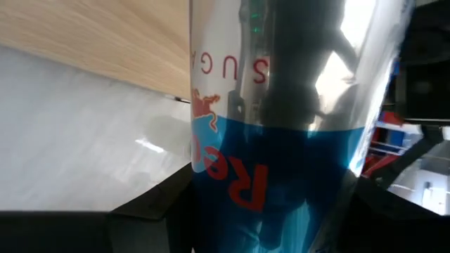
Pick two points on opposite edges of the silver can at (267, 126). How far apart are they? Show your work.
Actual span ~ 5.3 cm
Opposite edges: (192, 126), (373, 126)
Span in pixels = 373 - 192 = 181 px
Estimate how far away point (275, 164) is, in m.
0.061
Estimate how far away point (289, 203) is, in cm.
6.3
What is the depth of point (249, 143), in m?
0.061
